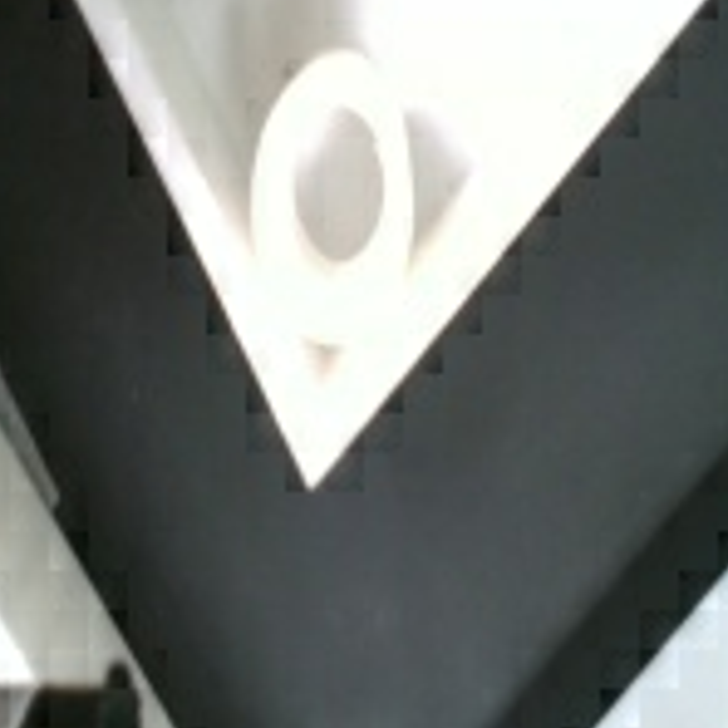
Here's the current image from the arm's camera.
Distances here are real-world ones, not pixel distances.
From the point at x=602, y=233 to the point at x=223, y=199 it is 0.09 m.
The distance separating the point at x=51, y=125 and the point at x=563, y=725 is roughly 0.16 m.
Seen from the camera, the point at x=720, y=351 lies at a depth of 0.19 m.
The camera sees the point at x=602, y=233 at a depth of 0.19 m.
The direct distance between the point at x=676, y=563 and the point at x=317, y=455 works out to 0.10 m.
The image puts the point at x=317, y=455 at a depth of 0.17 m.
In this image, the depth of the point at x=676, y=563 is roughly 0.20 m.
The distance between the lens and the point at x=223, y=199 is 0.17 m.
